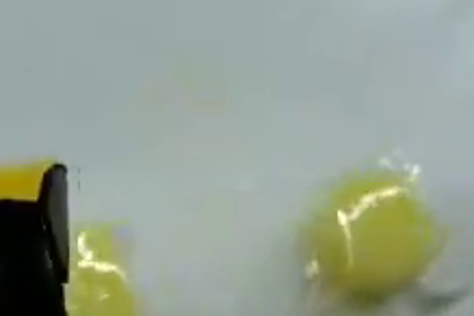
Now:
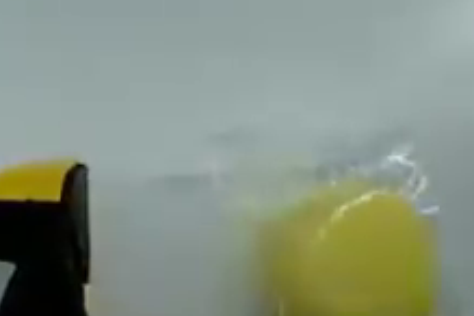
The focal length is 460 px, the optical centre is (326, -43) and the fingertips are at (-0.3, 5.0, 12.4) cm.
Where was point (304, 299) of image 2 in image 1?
[337, 269]
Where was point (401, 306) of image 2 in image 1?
[429, 266]
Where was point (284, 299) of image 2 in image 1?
[319, 271]
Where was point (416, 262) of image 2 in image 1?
[437, 234]
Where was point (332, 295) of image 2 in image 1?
[363, 262]
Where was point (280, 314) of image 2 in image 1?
[317, 282]
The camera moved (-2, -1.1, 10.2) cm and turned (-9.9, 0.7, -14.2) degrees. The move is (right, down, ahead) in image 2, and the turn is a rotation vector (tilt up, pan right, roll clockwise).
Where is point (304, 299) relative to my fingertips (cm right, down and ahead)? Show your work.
Same point in image 1: (337, 269)
Lens distortion: too large to triangulate
Estimated depth ≈ 13.3 cm
Right of the camera ≈ -0.8 cm
Down from the camera ≈ 12.5 cm
From the fingertips = (right, down, depth) - fingertips = (-0.8, 12.5, 13.3) - (-0.3, 5.0, 12.4) = (-0.5, 7.5, 0.9) cm
Between the fingers? no
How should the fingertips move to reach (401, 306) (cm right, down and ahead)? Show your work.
Same point in image 1: (429, 266)
Lens distortion: too large to triangulate
Estimated depth ≈ 15.0 cm
Right of the camera ≈ 3.2 cm
Down from the camera ≈ 14.7 cm
From the fingertips = (right, down, depth) - fingertips = (3.2, 14.7, 15.0) - (-0.3, 5.0, 12.4) = (3.5, 9.7, 2.6) cm
Between the fingers? no
